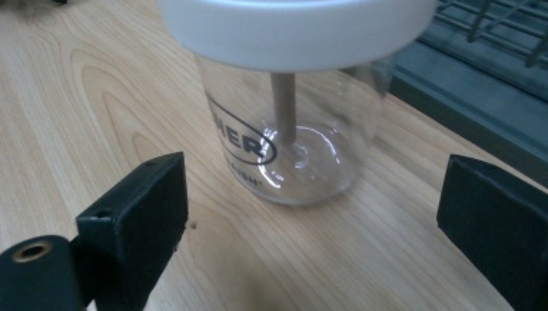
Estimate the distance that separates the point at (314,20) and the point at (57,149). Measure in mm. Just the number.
178
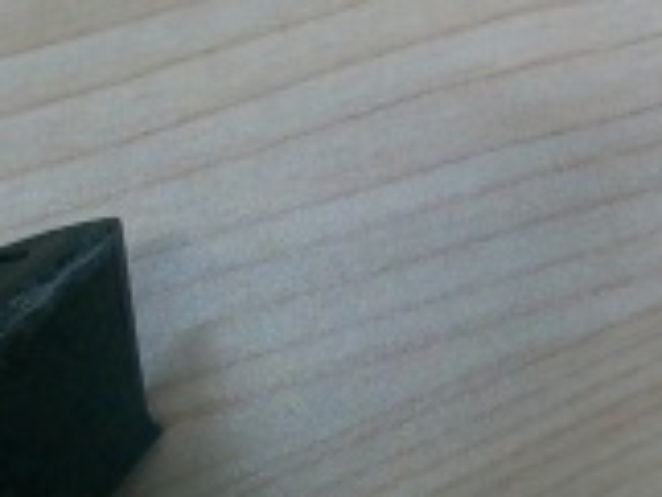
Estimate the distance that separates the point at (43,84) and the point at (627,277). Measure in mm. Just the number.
90
